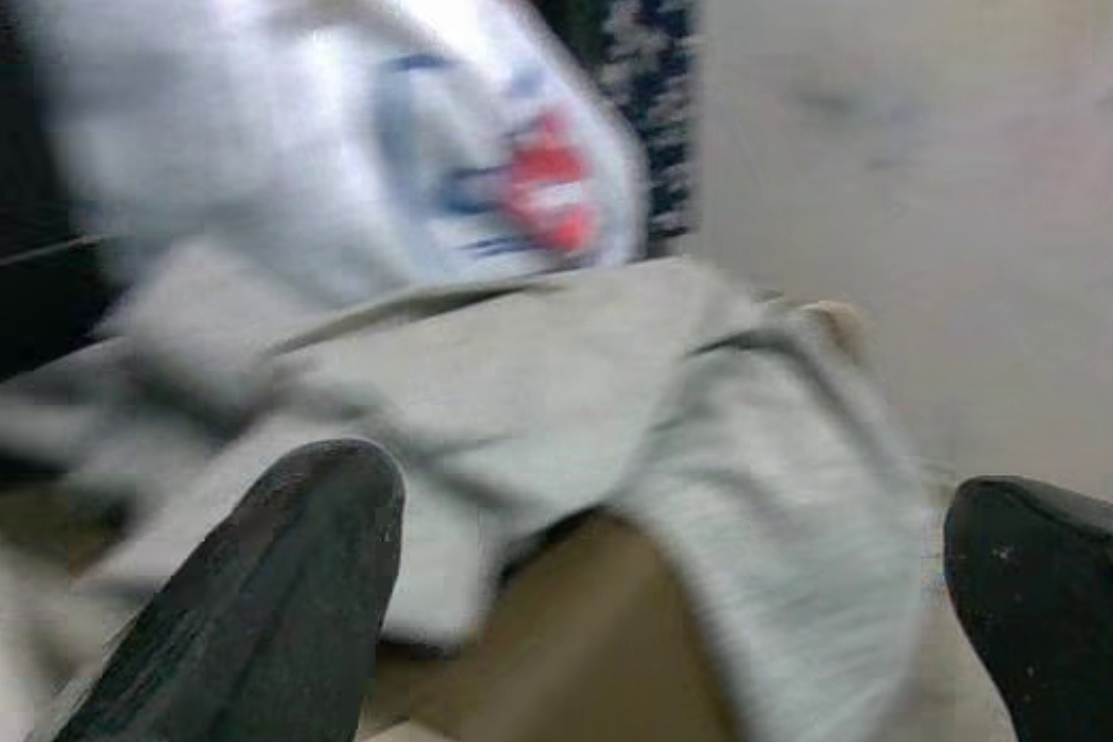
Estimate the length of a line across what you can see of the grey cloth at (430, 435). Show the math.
Real size ≈ 30.1 cm
Edges: (125, 339), (921, 590)
Apparent size = √((921 - 125)² + (590 - 339)²) = 835 px
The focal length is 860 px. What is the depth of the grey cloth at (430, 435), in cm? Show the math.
Depth = focal length × real size / apparent size = 860 × 30.1 / 835 = 31.0 cm
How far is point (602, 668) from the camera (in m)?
0.258
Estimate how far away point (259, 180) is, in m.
0.304
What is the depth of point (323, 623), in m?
0.076
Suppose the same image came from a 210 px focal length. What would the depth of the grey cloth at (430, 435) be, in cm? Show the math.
Depth = focal length × real size / apparent size = 210 × 30.1 / 835 = 7.6 cm
